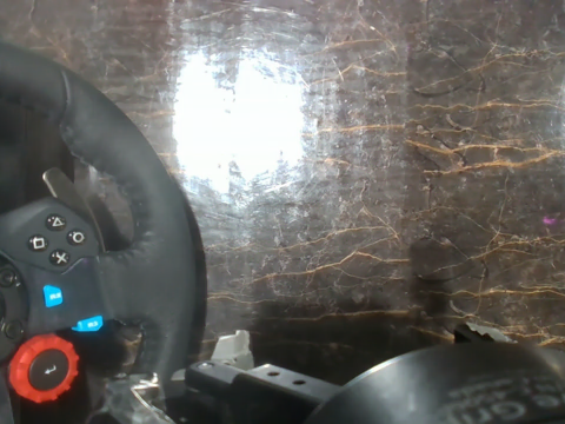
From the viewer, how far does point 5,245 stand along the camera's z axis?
0.901 ft

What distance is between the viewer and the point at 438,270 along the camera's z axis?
43.0cm

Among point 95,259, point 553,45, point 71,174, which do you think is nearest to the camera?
point 95,259

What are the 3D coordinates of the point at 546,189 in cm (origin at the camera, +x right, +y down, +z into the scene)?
(20.8, -1.8, 43.2)

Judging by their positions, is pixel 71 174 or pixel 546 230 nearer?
pixel 71 174

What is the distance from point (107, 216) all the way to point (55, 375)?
153 millimetres

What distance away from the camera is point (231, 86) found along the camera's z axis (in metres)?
0.421

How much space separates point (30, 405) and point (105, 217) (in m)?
0.147

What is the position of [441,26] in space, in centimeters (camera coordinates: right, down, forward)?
(12.4, -14.5, 42.6)

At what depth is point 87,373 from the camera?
415 mm

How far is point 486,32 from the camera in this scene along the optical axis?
428 mm

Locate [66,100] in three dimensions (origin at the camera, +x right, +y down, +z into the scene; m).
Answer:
(-0.113, -0.058, 0.276)

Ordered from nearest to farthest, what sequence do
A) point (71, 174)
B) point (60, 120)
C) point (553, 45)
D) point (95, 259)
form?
point (60, 120), point (95, 259), point (71, 174), point (553, 45)

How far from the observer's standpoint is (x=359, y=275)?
42.8cm

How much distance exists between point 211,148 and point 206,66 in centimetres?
6.5

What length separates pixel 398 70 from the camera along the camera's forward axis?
0.426m

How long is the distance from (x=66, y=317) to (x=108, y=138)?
4.10 inches

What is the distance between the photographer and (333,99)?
0.424 metres

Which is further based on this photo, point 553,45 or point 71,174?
point 553,45

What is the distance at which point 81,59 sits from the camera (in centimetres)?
41.6

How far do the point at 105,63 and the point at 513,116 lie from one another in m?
0.324

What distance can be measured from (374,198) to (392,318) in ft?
0.318
